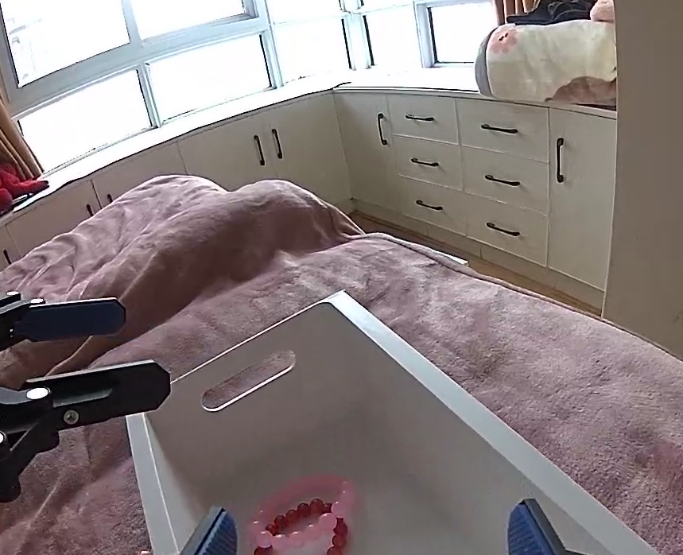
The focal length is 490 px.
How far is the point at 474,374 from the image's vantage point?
0.39 meters

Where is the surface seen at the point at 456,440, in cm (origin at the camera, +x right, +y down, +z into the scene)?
(6.0, 8.4, 23.8)

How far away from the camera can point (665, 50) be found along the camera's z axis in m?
0.61

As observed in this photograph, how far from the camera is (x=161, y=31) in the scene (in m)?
2.14

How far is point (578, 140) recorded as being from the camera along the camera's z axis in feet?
3.88

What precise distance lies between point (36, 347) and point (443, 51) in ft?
7.62

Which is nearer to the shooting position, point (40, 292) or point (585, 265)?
point (40, 292)

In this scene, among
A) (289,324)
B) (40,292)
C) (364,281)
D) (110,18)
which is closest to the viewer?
(289,324)

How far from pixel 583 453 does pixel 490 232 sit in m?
1.43

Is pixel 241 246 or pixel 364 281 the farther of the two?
pixel 241 246

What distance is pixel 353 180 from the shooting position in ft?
7.33

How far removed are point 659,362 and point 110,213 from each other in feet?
3.86

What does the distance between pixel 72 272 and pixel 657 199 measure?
110.9 cm

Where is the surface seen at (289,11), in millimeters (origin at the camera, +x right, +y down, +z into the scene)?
(-308, -1534, 2481)

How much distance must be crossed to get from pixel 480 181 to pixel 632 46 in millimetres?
929

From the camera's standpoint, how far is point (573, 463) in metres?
0.28

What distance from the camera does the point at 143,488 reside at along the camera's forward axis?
9.69 inches

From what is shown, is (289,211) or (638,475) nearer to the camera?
(638,475)

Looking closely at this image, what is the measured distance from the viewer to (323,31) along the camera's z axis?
2.64 metres

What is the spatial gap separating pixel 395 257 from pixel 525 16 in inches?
42.88

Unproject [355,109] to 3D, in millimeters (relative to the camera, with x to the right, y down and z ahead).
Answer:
(51, -719, 1989)

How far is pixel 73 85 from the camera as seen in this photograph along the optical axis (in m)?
1.96

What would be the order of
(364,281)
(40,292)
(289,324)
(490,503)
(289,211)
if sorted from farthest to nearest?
1. (40,292)
2. (289,211)
3. (364,281)
4. (289,324)
5. (490,503)
